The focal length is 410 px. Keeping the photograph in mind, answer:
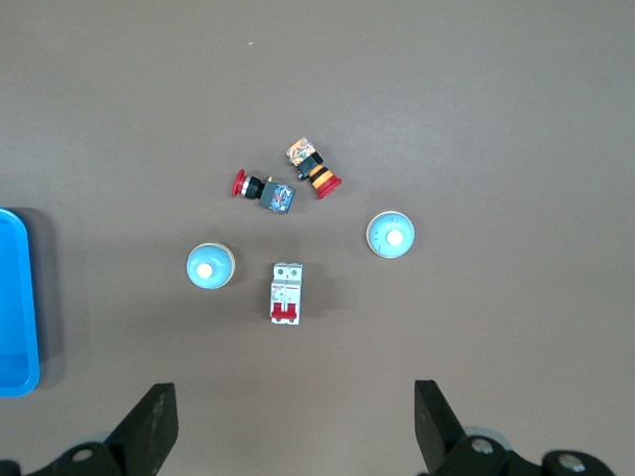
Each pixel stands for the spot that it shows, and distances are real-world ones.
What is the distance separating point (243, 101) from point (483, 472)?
20.35 inches

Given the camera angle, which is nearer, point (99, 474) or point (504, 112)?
point (99, 474)

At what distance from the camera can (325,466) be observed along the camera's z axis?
0.604 m

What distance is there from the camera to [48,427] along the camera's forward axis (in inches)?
23.59

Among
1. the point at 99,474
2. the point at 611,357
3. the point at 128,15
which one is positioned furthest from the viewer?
the point at 611,357

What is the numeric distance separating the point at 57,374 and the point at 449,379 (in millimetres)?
572

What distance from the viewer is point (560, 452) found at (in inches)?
3.88

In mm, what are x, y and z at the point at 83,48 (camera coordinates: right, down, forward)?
(-305, -247, 526)

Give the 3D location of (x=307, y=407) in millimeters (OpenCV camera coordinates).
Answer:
(-15, 250, 591)

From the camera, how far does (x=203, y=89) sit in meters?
0.532

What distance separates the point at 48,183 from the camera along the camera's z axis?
549 millimetres

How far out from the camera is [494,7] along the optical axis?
1.690 feet

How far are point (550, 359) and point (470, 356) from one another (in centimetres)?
11.9

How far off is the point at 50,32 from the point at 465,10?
53.6 cm

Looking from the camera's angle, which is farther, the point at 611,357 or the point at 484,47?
the point at 611,357

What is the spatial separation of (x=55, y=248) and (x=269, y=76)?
0.379 m

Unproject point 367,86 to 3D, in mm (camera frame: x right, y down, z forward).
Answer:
(65, -199, 530)

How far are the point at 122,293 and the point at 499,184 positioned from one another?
0.545m

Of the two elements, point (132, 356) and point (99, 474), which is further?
point (132, 356)

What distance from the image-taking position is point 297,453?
60.2 cm

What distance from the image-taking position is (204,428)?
1.960 ft

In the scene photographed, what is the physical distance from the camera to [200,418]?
23.42 inches

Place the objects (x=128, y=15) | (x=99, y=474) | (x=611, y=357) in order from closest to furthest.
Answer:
(x=99, y=474)
(x=128, y=15)
(x=611, y=357)
